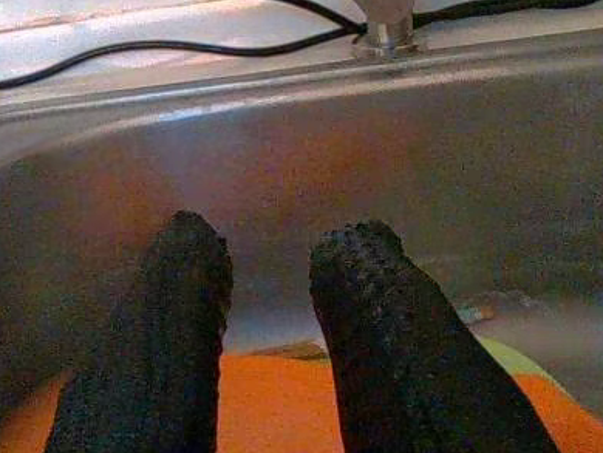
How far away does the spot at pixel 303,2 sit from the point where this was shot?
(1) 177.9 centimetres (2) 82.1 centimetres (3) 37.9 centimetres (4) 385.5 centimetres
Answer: 3
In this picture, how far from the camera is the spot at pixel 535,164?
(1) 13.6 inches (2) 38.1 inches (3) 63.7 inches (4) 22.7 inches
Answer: 1
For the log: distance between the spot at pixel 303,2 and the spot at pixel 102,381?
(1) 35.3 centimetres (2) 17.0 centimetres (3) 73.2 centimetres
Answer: 1
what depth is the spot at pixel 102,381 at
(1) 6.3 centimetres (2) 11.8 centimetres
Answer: 1
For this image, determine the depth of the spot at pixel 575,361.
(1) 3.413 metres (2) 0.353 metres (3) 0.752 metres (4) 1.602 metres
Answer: 2
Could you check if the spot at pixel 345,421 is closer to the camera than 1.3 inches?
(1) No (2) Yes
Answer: 1
